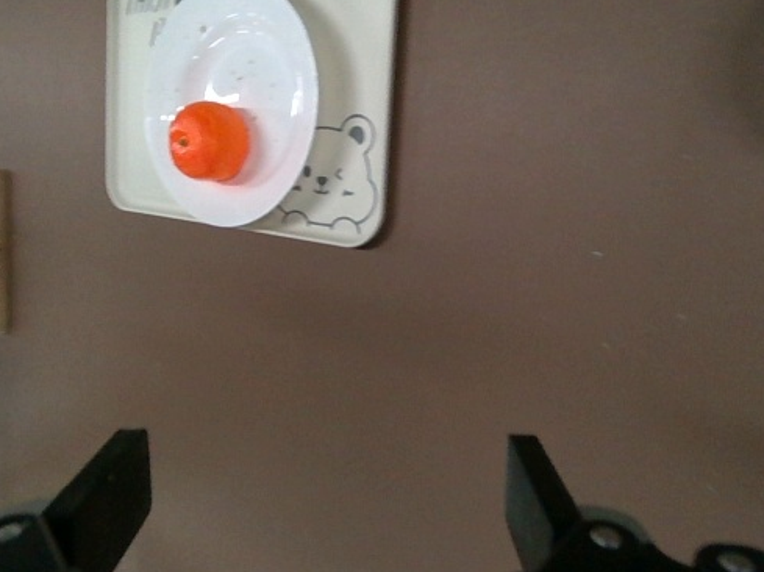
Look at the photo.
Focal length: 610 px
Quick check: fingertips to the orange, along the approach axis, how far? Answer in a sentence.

In the pointing direction, the distance still to close between the jaws and the orange is 39.2cm.

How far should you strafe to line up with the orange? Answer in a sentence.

The off-center distance of the orange from the gripper centerline is 13.0cm to the left.

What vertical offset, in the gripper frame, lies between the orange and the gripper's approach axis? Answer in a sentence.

In the gripper's frame, the orange sits relative to its pointing line, up or down, at 9.2cm up.

